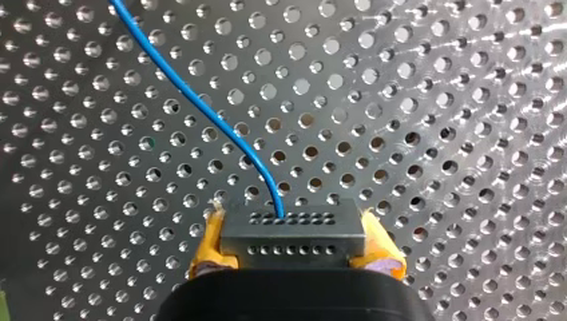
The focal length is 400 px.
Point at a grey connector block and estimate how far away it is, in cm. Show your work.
Pixel: (312, 240)
Edges: (220, 239), (362, 232)
Size in pixels = √((362 − 220)² + (239 − 232)²) = 142 px
Physical size ≈ 4.4 cm
Depth = focal length × physical size / size in pixels = 400 × 4.4 / 142 = 12.4 cm
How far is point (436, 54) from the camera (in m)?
0.228
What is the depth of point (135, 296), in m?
0.277
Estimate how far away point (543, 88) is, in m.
0.228
